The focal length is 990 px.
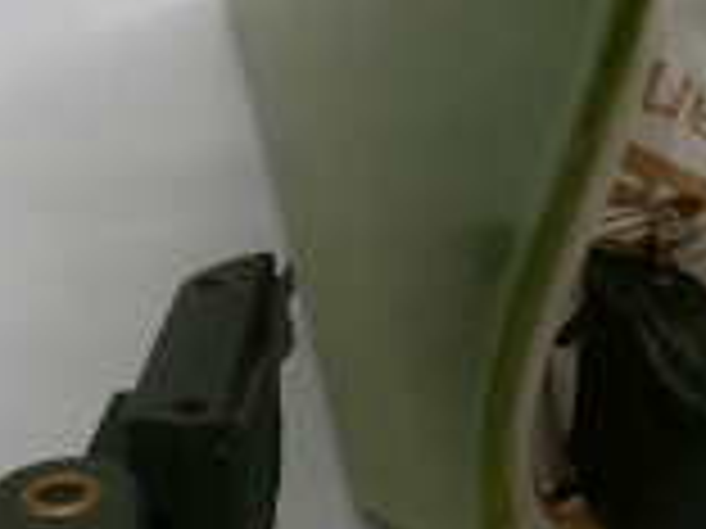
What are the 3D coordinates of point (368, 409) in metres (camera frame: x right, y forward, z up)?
(0.002, 0.134, -0.020)

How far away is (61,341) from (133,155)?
0.136ft

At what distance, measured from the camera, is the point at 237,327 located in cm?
9.1

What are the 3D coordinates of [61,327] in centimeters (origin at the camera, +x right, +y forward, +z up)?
(-5.0, 16.8, -1.1)

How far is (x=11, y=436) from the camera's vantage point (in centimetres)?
15.6

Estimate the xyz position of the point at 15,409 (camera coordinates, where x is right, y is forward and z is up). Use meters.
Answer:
(-0.055, 0.159, -0.024)

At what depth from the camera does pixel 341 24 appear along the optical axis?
102 millimetres

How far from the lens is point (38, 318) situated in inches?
6.63

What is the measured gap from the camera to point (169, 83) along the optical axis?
20.0 centimetres

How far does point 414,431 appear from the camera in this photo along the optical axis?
0.114 m

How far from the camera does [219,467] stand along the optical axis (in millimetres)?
76

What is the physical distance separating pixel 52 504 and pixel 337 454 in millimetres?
91

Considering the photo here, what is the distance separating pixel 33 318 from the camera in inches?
6.63

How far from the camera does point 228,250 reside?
0.179 metres
